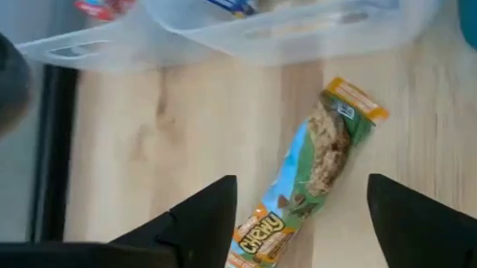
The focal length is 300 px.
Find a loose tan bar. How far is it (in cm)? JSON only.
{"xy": [305, 180], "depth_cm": 16.9}
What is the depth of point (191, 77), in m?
0.231
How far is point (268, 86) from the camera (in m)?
0.211
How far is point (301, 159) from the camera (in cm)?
17.1
